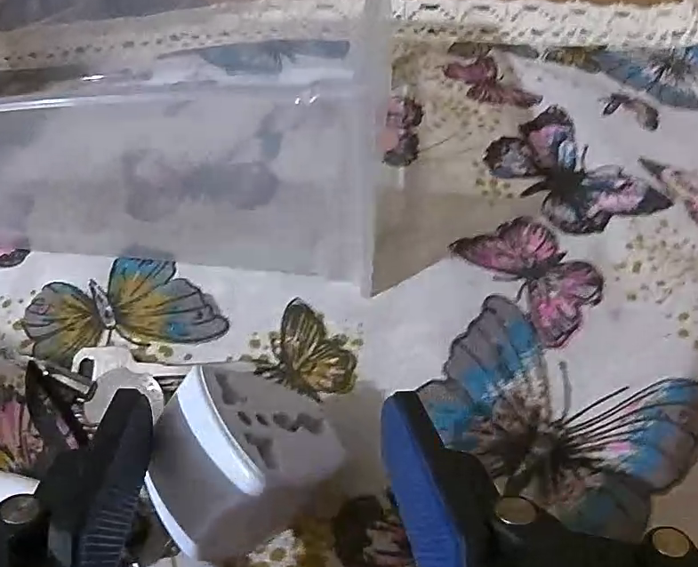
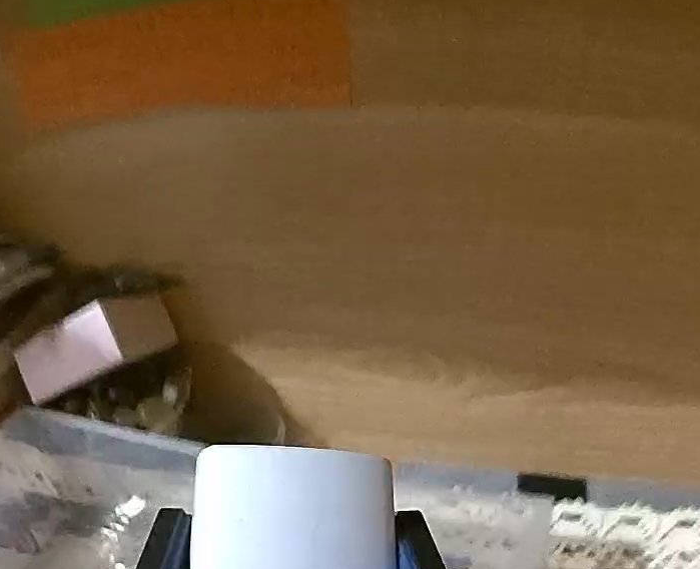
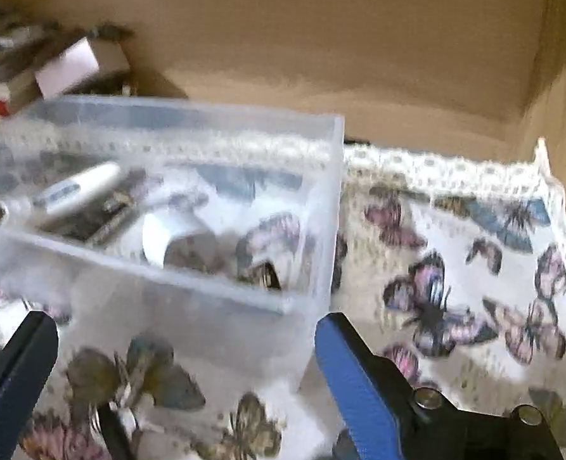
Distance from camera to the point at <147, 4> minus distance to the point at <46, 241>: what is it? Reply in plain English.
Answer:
The depth of the point at <147, 4> minus the depth of the point at <46, 241> comes out to 0.171 meters.
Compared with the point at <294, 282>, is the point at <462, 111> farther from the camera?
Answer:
Yep
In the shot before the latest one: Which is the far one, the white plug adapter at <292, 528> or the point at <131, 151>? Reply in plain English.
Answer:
Comparing the white plug adapter at <292, 528> with the point at <131, 151>, the object at greater depth is the point at <131, 151>.
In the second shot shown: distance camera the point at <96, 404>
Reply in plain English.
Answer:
The scene depth at the point at <96, 404> is 0.320 meters.
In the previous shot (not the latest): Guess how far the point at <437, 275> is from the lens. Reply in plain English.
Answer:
Along the camera's viewing axis, the point at <437, 275> is 0.333 meters out.
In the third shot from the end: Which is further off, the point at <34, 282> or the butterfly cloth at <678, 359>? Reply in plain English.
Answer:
Comparing the point at <34, 282> with the butterfly cloth at <678, 359>, the object at greater depth is the point at <34, 282>.
